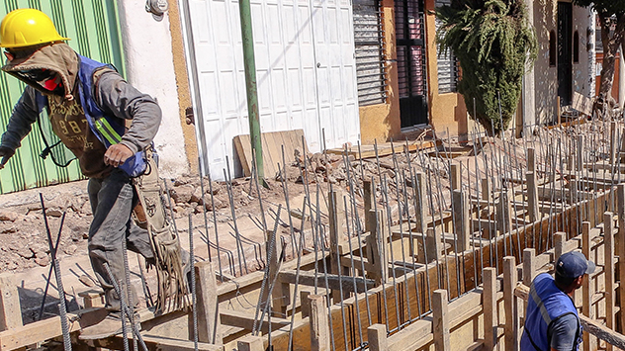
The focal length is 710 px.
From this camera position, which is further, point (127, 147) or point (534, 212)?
point (534, 212)

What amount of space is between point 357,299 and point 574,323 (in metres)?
1.38

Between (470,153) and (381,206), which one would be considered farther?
(470,153)

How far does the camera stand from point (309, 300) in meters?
3.53

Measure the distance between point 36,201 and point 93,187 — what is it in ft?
13.6

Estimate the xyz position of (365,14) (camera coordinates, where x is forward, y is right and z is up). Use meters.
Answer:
(13.57, 1.03, 2.97)

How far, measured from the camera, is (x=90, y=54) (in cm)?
937

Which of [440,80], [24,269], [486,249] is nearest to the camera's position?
[486,249]

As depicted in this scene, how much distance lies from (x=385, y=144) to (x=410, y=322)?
9.36 m

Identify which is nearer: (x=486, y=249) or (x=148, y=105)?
(x=148, y=105)

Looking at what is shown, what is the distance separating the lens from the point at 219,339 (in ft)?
14.0

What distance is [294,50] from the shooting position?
11669 millimetres

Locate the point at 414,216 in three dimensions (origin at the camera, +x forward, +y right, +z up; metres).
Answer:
(6.75, 0.98, -0.39)

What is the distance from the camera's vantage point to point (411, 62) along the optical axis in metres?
14.8

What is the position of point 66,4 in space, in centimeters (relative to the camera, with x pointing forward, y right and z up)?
(911, -280, 196)

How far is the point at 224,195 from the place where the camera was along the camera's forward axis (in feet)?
30.6

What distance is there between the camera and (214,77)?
10373 millimetres

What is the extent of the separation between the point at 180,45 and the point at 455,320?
6.74 meters

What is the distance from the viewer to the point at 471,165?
11.9 meters

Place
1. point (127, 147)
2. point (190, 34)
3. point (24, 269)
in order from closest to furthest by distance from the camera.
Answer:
point (127, 147) < point (24, 269) < point (190, 34)

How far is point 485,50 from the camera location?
13.2 metres

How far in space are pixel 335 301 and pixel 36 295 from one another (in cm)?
264

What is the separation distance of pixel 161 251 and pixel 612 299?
418cm
